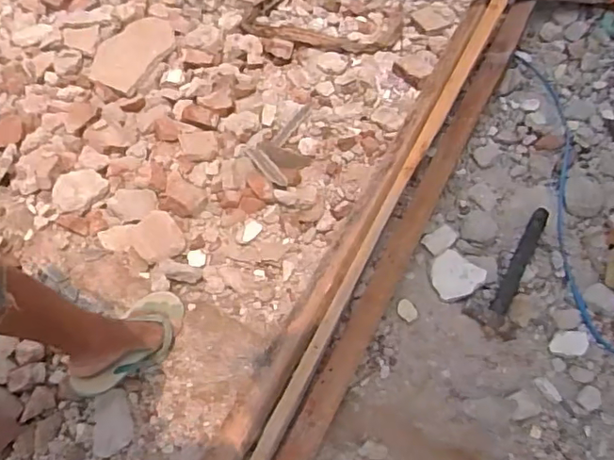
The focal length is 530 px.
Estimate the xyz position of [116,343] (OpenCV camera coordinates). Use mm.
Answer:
(-333, 198, 932)

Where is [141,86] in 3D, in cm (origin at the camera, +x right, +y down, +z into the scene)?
(-45.7, -39.7, 147.3)

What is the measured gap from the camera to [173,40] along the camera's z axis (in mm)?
1551

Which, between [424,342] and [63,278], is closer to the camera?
[424,342]

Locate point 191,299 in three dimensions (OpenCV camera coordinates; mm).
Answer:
(-240, 144, 1109)

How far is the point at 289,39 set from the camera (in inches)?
57.69

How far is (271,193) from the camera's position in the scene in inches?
47.87

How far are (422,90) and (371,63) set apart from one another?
17.5 cm

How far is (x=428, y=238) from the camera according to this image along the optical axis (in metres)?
1.122

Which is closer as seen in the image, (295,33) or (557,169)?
(557,169)

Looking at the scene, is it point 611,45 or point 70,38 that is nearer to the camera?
point 611,45

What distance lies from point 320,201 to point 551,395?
0.597m

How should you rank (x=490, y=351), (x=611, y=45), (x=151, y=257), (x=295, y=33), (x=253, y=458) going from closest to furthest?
1. (x=253, y=458)
2. (x=490, y=351)
3. (x=151, y=257)
4. (x=611, y=45)
5. (x=295, y=33)

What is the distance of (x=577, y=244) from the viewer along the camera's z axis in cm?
109.5

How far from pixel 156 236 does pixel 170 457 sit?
467 mm

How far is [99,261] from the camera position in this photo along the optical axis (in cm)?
117.0

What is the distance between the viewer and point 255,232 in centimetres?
117.5

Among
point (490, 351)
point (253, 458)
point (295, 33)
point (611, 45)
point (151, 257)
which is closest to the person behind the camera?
point (253, 458)

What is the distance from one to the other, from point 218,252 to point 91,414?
399 millimetres

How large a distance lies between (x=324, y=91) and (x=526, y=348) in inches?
30.66

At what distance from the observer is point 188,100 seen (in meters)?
1.394

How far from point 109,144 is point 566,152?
1.103 m

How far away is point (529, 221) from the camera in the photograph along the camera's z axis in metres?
1.096
